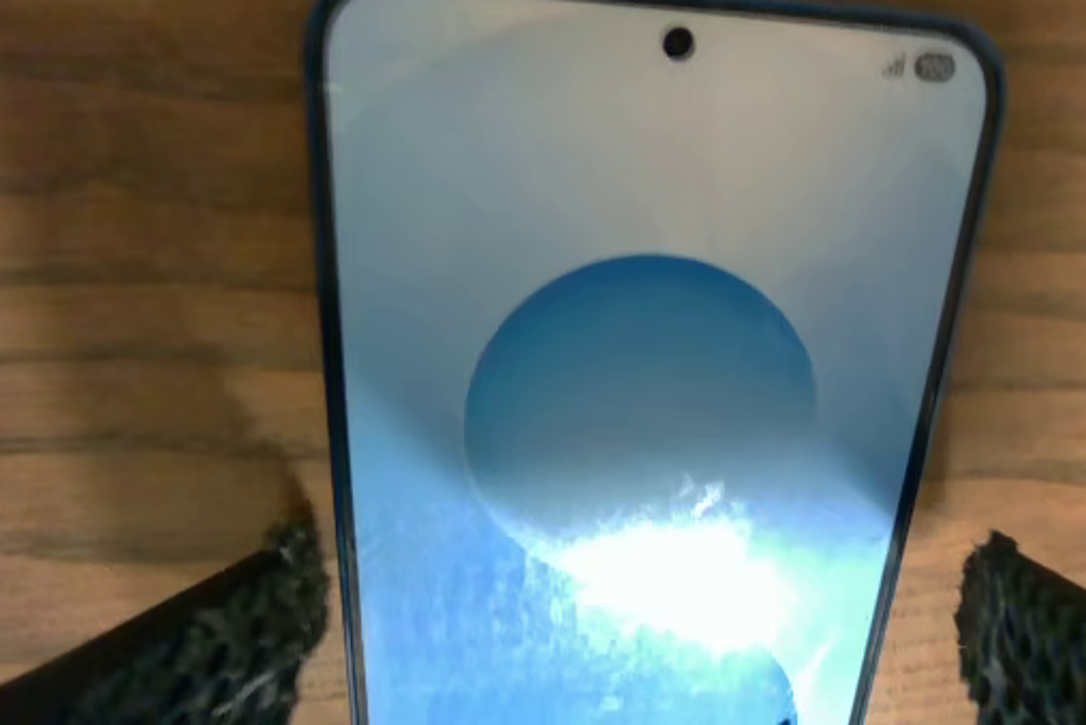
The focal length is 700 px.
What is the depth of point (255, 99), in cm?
7.6
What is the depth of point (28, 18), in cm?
7.1
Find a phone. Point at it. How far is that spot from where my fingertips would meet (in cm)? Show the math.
Where the fingertips would meet: pixel (632, 586), depth ≈ 9.5 cm
Phone: pixel (650, 176), depth ≈ 8.2 cm
Ahead = object depth - fingertip depth = 8.2 - 9.5 = -1.3 cm
Right of the fingertips ≈ 0.2 cm
Down from the fingertips ≈ -5.3 cm
Distance = √(ahead² + right² + down²) = √((-1.3)² + 0.2² + (-5.3)²) = 5.5 cm
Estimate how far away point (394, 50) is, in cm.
7.6
